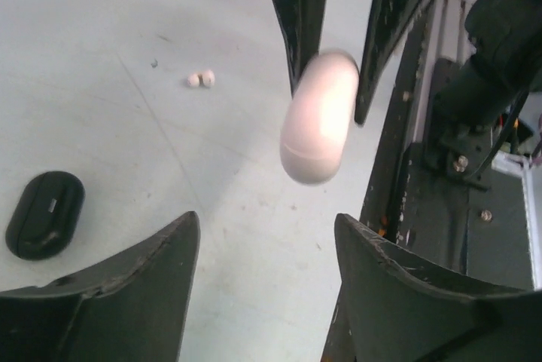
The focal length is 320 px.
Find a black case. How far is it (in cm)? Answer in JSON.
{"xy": [45, 215], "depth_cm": 21.6}
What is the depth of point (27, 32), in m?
0.341
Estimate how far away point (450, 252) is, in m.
0.273
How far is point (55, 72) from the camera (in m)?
0.316
